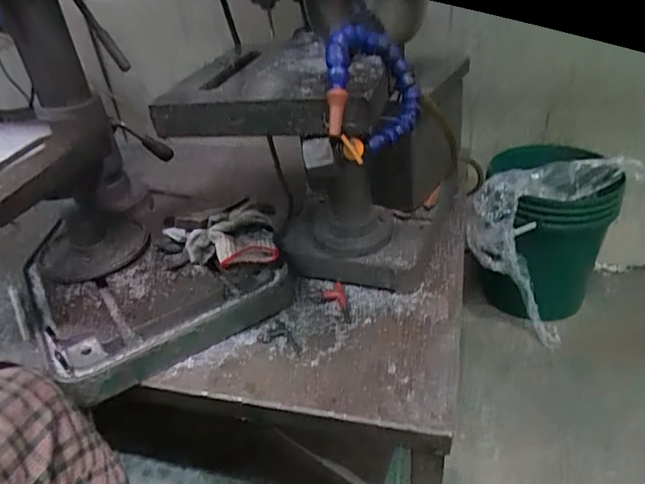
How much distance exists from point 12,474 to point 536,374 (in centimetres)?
104.5

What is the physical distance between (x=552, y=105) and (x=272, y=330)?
101.6cm

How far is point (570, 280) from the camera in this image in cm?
125.9

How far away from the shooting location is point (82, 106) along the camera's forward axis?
77.0 centimetres

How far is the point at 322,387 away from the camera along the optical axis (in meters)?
0.576

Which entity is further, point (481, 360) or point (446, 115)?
point (481, 360)

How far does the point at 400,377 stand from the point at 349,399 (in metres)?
0.065

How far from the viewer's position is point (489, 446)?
39.42 inches

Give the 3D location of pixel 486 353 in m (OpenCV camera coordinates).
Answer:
(0.393, 0.267, 1.159)

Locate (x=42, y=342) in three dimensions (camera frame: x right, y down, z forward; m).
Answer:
(-0.370, 0.133, 0.639)

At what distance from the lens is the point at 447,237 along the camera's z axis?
0.791m

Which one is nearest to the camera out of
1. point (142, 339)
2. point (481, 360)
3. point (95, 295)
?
point (142, 339)

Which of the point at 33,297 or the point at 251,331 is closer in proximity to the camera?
the point at 251,331

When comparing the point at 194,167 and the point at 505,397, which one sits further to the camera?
the point at 194,167

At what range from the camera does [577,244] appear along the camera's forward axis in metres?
1.153

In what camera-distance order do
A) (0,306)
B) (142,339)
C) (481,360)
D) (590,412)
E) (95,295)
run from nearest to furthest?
1. (142,339)
2. (95,295)
3. (0,306)
4. (590,412)
5. (481,360)

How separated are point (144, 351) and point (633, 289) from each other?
131.1cm

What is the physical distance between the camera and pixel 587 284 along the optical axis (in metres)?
1.378

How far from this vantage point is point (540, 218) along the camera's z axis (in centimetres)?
109.6

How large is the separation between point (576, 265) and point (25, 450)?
3.924 feet

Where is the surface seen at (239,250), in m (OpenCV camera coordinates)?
(-0.119, 0.011, 0.692)

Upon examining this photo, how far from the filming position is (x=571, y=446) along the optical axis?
0.976 metres

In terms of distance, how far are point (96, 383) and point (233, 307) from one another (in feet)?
0.614
